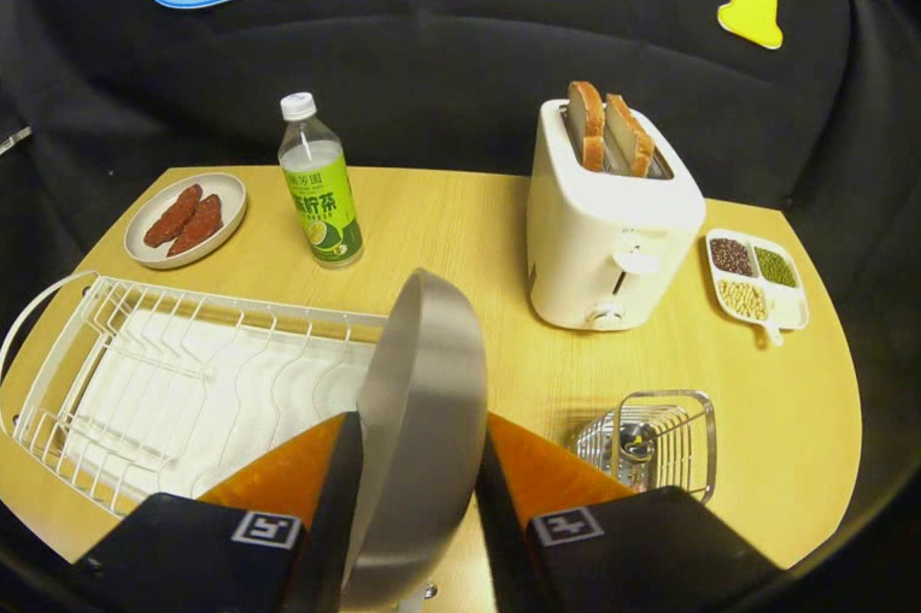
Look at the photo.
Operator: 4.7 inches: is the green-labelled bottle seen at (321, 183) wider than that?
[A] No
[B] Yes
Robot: [A]
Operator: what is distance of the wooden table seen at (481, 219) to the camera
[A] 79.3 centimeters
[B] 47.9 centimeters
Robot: [B]
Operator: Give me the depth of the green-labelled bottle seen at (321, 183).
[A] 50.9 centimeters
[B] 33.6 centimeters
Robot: [B]
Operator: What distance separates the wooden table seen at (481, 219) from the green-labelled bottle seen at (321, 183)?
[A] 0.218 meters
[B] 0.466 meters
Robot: [A]
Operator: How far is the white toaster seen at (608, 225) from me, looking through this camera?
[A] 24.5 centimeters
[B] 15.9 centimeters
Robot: [A]
